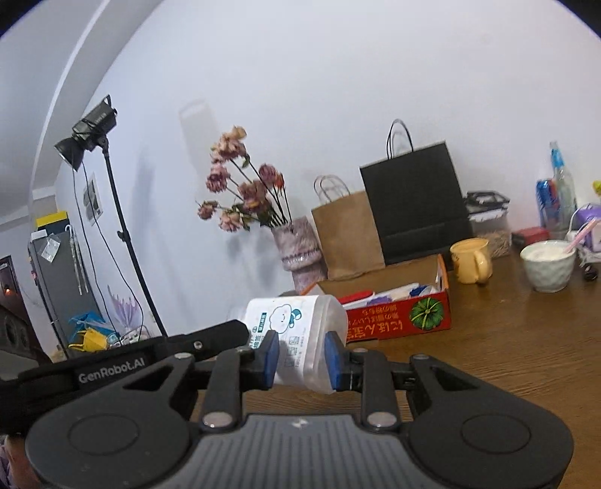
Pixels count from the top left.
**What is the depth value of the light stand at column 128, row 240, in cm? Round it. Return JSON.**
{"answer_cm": 96}

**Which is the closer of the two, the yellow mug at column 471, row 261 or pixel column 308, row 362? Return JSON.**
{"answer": "pixel column 308, row 362"}

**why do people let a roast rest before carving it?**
resting lets the juices settle back into the meat so less runs out when you cut it.

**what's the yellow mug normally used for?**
it's normally used for drinking things like coffee or tea.

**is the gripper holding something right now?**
yes, a plastic container

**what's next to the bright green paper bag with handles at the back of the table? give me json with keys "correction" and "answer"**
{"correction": "there's no bright green paper bag, the two bags with handles are black and brown", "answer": "the black and brown bags stand next to each other, with a vase of flowers beside the brown one"}

